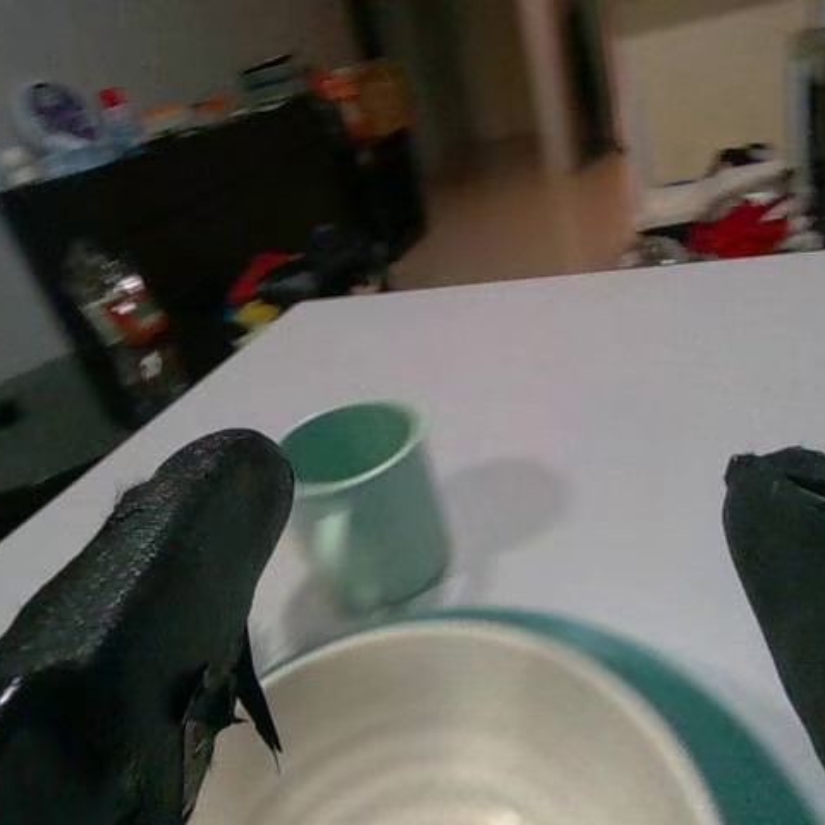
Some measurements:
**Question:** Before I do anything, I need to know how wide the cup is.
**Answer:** About 2.4 inches across.

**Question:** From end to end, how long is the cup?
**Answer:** Maybe 3.9 inches.

